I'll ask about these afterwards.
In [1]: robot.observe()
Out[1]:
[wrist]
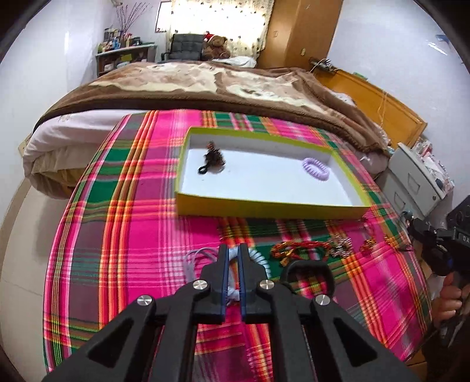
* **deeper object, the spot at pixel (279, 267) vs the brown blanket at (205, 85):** the brown blanket at (205, 85)
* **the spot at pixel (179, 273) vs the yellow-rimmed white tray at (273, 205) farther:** the yellow-rimmed white tray at (273, 205)
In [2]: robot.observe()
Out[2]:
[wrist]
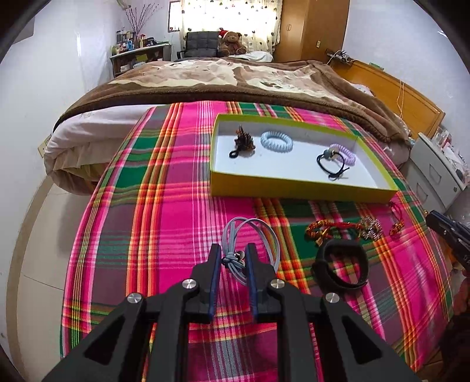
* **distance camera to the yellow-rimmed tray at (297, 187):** 18.1 cm
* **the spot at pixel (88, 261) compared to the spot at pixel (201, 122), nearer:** the spot at pixel (88, 261)
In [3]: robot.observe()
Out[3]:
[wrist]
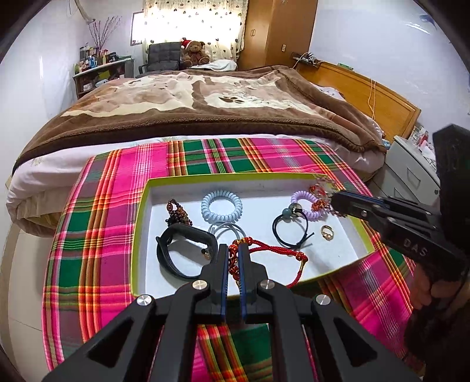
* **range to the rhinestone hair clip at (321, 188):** 26.4 cm
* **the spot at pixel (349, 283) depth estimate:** 17.8 cm
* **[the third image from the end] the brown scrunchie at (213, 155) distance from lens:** 23.7 cm
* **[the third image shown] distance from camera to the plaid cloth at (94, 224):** 19.0 cm
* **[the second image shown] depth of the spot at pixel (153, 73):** 72.1 cm
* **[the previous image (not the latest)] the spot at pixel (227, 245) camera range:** 13.5 cm
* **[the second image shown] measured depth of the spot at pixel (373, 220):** 19.1 cm
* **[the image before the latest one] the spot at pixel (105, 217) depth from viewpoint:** 16.1 cm
